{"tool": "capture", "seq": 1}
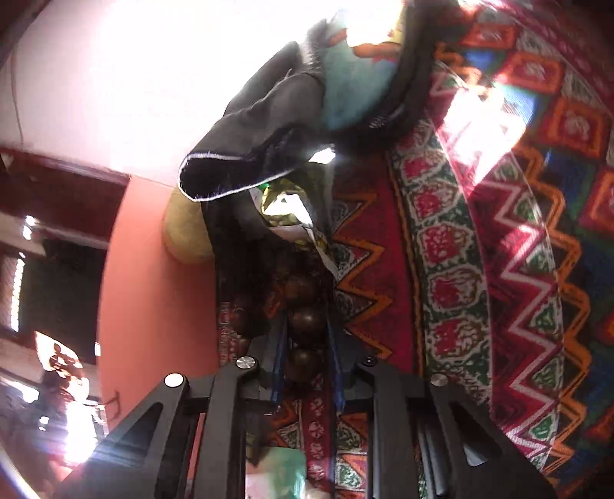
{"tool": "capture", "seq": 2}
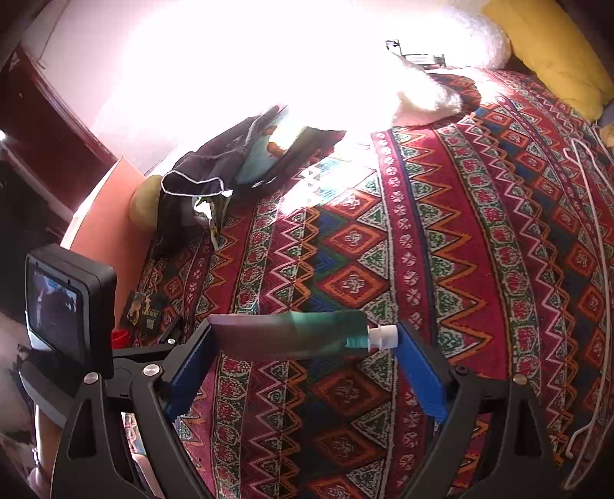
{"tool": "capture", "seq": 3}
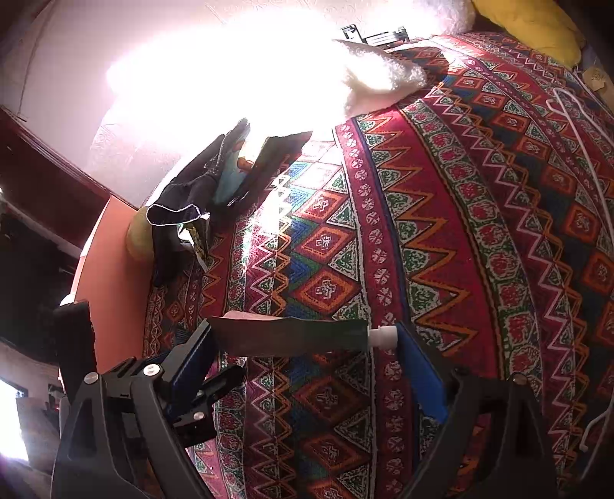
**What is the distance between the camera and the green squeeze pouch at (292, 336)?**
110 mm

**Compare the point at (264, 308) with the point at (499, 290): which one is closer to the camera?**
the point at (499, 290)

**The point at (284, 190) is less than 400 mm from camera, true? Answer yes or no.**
yes

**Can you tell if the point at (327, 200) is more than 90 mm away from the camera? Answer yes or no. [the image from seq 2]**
yes

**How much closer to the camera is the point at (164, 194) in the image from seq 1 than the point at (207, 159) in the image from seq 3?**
61 mm

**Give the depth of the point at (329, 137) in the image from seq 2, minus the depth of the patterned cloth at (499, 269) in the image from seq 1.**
205 mm

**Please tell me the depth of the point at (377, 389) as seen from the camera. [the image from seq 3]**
120 mm

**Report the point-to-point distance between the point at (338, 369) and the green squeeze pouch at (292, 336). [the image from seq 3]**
53 mm

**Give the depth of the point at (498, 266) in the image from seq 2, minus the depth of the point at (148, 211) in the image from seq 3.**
-124 mm

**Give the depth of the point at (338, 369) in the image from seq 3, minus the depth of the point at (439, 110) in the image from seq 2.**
-50 mm

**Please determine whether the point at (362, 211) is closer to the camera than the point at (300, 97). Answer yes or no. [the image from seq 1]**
no

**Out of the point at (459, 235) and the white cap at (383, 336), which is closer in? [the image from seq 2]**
the white cap at (383, 336)

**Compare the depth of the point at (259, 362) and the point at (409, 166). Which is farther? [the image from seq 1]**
the point at (409, 166)

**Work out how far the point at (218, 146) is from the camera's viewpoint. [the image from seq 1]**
105 mm

